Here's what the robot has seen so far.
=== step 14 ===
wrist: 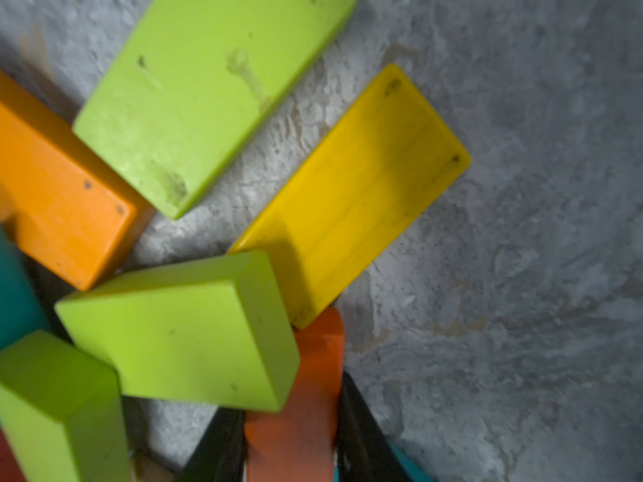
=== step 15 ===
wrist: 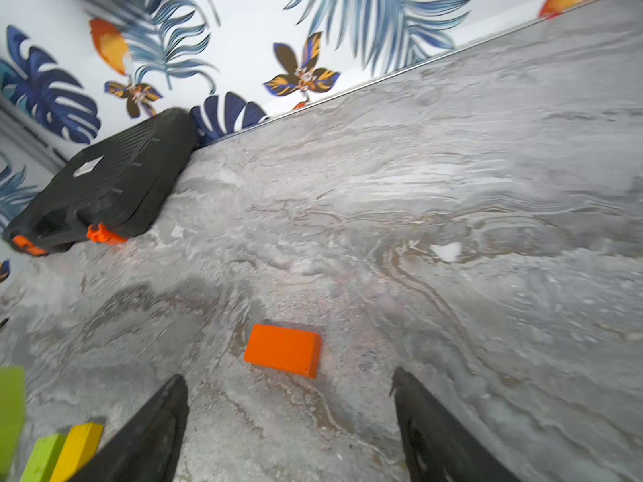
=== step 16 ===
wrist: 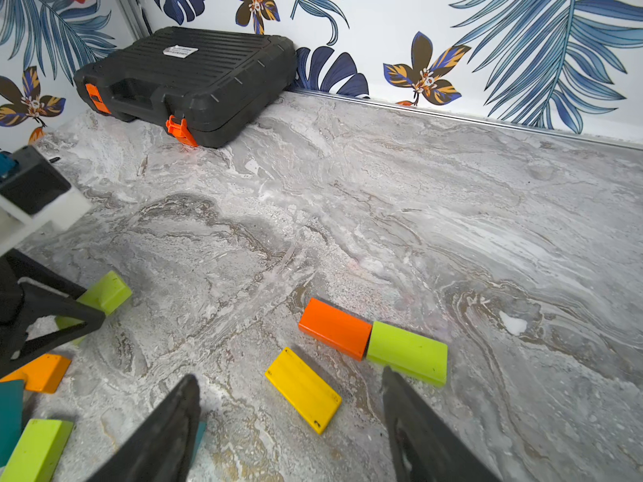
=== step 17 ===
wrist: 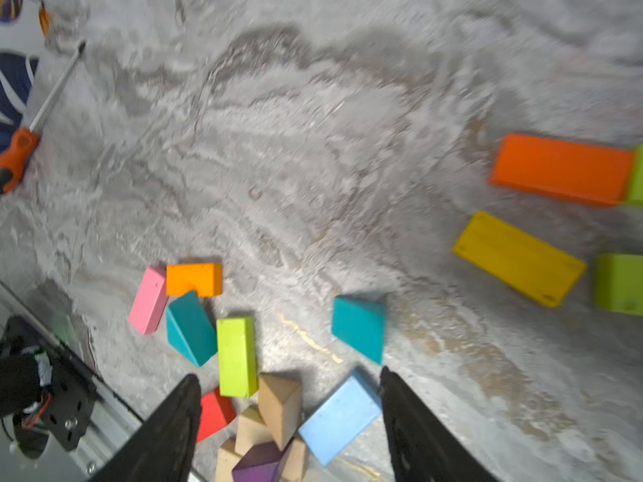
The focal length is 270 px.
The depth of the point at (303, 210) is 0.236m.
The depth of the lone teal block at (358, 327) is 0.193m.
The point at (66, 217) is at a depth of 0.322m.
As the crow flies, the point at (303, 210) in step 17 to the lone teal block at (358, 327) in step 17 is 0.101m.
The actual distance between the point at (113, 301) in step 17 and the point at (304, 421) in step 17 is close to 0.245m.
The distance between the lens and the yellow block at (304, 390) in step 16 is 0.217m.
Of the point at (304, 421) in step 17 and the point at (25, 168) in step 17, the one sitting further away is the point at (25, 168) in step 17.
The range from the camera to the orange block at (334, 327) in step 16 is 0.245m.
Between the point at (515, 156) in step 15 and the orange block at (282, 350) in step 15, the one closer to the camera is the orange block at (282, 350) in step 15.
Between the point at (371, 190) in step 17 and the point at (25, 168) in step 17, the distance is 0.510m.
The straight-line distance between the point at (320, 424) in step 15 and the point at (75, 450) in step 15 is 0.230m.
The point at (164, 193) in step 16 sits 0.377m from the camera.
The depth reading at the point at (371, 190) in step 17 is 0.222m.
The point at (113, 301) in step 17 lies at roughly 0.287m from the camera.
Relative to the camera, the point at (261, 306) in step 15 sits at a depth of 0.260m.
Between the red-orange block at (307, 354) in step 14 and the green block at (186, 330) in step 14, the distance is 0.034m.
